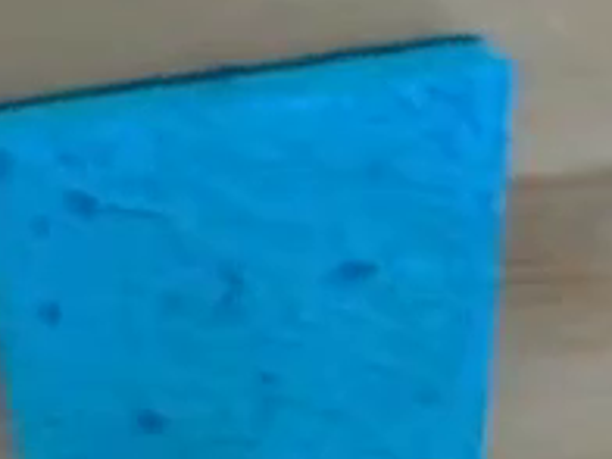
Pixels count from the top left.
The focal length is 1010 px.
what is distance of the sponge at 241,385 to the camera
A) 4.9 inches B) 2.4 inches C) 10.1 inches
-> A) 4.9 inches
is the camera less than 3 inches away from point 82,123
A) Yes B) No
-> B) No
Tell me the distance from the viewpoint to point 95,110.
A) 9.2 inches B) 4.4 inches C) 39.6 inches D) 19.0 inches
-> B) 4.4 inches
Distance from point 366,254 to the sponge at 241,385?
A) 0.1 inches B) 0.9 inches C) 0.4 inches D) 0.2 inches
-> B) 0.9 inches
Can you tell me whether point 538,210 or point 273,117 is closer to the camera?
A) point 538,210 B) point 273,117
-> B) point 273,117
